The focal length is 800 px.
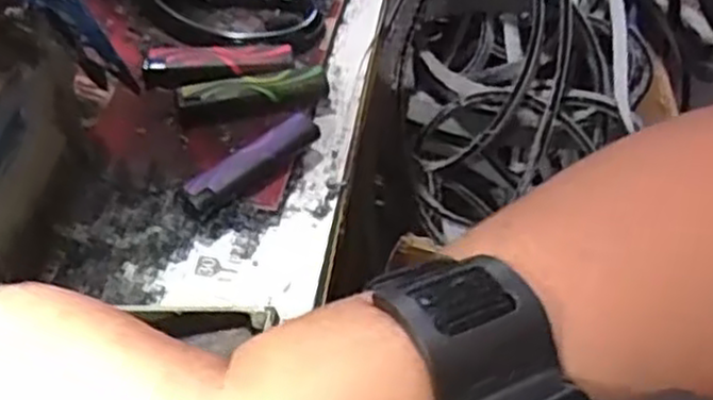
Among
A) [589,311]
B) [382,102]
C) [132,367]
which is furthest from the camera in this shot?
[382,102]

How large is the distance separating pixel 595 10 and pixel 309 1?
31.2 centimetres

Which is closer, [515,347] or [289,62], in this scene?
[515,347]

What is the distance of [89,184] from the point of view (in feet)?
1.22

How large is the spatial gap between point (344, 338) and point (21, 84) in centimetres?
18.6

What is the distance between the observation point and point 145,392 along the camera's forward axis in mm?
180

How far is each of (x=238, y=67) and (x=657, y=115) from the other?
1.201 ft

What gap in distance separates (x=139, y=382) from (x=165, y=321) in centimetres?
11.6

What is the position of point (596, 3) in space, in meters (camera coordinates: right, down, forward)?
(0.202, -0.165, 0.674)

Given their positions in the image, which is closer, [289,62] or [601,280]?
[601,280]

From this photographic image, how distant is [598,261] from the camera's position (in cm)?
21.7

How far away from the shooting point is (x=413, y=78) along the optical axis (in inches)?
27.87

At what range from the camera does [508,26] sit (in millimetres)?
682

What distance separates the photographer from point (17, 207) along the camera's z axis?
0.32 meters

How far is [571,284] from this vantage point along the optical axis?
0.693 feet

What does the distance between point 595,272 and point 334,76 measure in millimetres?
264

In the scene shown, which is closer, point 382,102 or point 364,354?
point 364,354

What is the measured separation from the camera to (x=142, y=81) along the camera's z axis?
427 millimetres

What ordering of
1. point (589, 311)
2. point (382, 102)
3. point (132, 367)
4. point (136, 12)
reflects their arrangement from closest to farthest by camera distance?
1. point (132, 367)
2. point (589, 311)
3. point (136, 12)
4. point (382, 102)

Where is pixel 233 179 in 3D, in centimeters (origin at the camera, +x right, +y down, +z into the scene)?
(-5.7, -1.0, 37.1)

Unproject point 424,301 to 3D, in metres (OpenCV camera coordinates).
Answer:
(0.017, 0.025, 0.199)

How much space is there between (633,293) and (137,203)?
9.47 inches

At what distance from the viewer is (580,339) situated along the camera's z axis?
0.674 feet
